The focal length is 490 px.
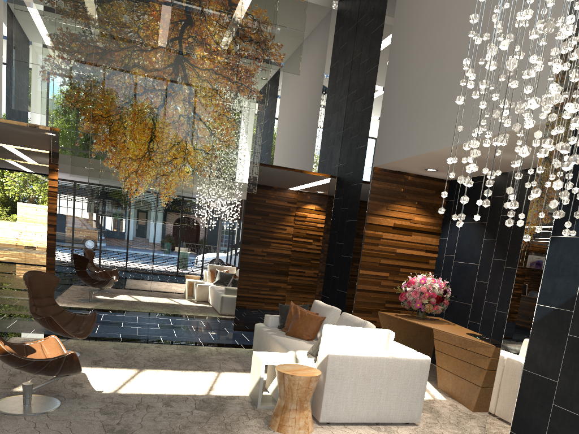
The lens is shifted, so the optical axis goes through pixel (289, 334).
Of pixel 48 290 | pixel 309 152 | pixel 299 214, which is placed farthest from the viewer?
pixel 299 214

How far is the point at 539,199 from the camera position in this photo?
4.08 m

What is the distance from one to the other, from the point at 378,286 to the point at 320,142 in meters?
2.69

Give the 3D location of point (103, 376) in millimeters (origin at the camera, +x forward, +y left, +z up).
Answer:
(4999, 1905, -431)

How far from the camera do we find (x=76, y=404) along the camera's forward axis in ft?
13.6

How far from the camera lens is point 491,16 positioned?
480cm

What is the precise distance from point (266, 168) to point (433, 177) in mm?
2850

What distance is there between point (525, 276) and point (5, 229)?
15.5 meters

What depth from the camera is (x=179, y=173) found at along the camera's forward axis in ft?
22.1

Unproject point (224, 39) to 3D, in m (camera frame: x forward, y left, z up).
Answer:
(6.55, 0.88, 3.96)

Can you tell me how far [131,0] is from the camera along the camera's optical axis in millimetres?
6149

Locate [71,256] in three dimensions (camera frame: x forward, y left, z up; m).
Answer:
(7.39, 3.30, 1.18)

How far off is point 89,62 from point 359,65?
159 inches

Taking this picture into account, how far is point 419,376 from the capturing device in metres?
4.51

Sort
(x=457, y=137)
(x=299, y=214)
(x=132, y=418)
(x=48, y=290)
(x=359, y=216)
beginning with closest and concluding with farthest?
(x=132, y=418), (x=457, y=137), (x=48, y=290), (x=359, y=216), (x=299, y=214)

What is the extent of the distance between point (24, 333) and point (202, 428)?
3832 mm

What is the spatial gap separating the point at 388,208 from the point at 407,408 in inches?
147

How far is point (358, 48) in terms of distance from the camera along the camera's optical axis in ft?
25.6

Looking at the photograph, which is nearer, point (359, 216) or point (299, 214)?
point (359, 216)

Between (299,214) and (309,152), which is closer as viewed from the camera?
(309,152)

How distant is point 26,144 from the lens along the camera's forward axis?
29.7 feet

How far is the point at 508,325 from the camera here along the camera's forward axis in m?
4.33

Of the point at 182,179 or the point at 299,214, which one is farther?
the point at 299,214
